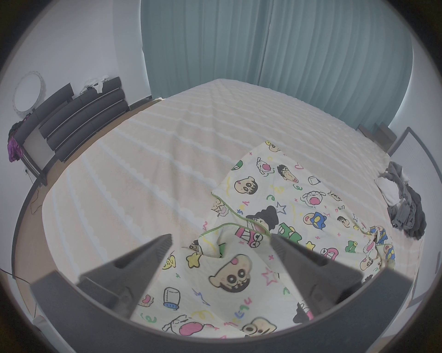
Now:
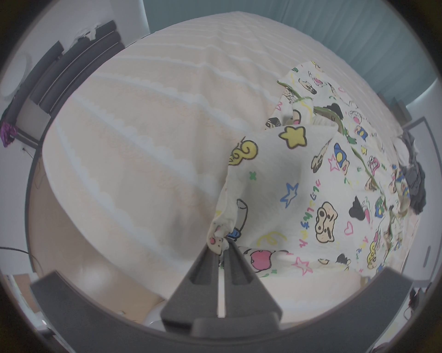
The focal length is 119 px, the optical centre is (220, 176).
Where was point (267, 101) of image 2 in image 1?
[187, 227]
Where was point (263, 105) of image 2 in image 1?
[182, 232]
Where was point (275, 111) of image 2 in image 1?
[191, 237]
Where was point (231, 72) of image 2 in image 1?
[166, 192]
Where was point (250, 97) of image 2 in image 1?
[173, 224]
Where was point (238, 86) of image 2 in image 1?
[166, 211]
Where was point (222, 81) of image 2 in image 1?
[155, 205]
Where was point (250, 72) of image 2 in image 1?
[183, 188]
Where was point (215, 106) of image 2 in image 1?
[144, 234]
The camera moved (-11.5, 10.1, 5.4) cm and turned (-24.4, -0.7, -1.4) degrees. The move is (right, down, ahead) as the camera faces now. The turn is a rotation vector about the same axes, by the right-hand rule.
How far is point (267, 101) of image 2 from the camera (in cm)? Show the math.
Match in image 1: (187, 227)
Lens distortion: too large to triangulate
Depth by eye ≈ 13.9 cm
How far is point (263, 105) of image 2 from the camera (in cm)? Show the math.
Match in image 1: (182, 232)
Lens distortion: too large to triangulate
Depth by eye ≈ 13.7 cm
